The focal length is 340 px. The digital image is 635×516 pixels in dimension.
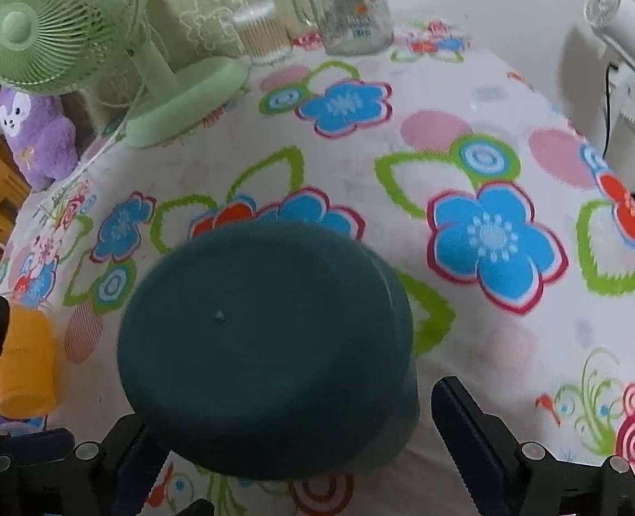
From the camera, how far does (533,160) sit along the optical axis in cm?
19.4

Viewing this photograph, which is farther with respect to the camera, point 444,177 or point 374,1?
point 374,1

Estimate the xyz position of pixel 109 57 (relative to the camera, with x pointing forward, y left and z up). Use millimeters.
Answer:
(236, 193, 196)

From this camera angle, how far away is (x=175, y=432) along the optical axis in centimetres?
5.0

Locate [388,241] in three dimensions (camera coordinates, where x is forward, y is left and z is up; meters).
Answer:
(0.188, -0.040, 0.010)

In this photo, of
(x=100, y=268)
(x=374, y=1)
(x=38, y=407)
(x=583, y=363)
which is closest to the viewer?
(x=583, y=363)

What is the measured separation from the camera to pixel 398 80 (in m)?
0.281

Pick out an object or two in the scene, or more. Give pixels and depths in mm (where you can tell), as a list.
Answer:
- green fan [52, 16]
- purple plush [36, 132]: 341 mm
- dark teal cup [267, 352]: 51 mm

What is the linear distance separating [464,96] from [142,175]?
31.6cm

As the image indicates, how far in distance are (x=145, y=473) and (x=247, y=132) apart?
281 mm

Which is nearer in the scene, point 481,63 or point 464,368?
point 464,368

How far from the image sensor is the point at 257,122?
0.297m

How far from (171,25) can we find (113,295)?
0.392m

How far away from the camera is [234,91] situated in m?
0.348

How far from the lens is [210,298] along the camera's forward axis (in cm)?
6.0

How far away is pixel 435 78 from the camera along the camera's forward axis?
0.271 metres

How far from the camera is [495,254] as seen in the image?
165mm

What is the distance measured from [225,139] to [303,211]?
13.7cm
